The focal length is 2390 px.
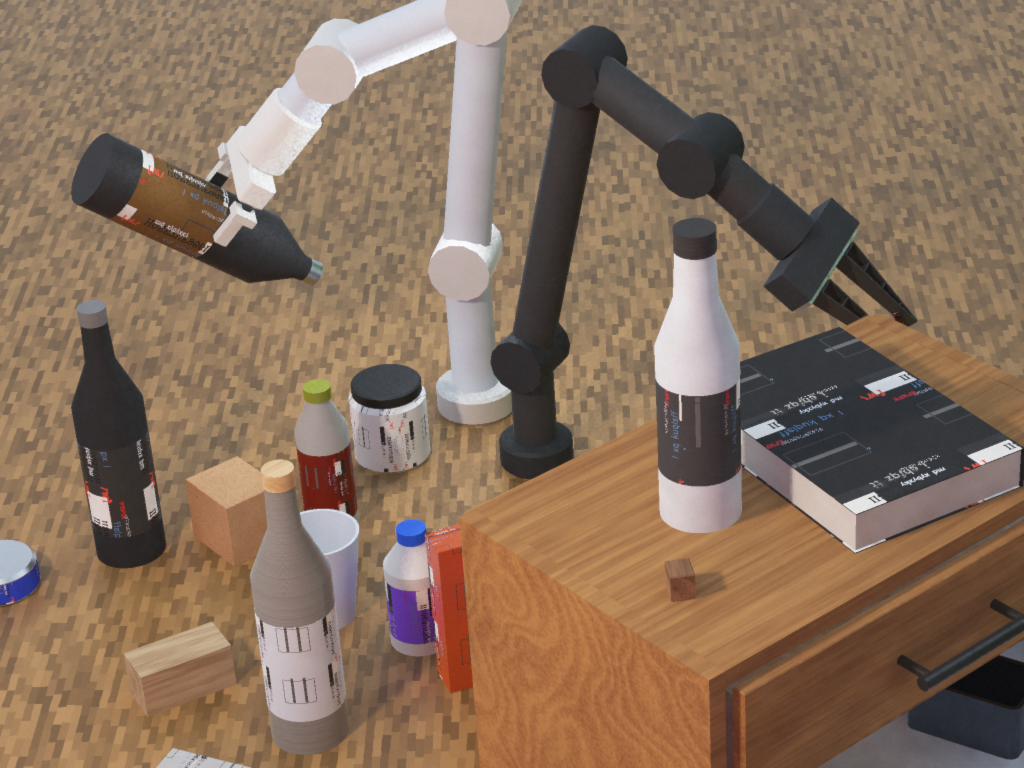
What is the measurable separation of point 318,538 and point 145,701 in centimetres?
25.8

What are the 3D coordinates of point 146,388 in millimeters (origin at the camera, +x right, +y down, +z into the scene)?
(-446, 5, 2915)

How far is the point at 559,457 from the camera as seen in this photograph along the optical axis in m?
2.677

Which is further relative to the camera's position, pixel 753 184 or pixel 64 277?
pixel 64 277

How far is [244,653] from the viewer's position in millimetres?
2434

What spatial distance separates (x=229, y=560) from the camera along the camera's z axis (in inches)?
101.35

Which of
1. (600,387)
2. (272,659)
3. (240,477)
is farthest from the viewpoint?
(600,387)

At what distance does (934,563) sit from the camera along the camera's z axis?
1691mm

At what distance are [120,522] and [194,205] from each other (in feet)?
1.289

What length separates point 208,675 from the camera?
2.367 meters

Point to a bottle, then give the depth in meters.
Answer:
[698,392], 1.662 meters

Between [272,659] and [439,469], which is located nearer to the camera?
[272,659]

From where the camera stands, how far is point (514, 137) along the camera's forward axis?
3489 millimetres

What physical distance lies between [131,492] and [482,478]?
15.88 inches

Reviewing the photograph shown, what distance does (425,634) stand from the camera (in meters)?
2.400

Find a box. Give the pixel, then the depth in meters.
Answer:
(229, 509), 2.535 meters

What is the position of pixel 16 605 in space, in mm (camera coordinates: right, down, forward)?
(-525, 235, 2532)

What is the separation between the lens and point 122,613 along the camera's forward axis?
2.508m

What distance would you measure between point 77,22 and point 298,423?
1.642 meters
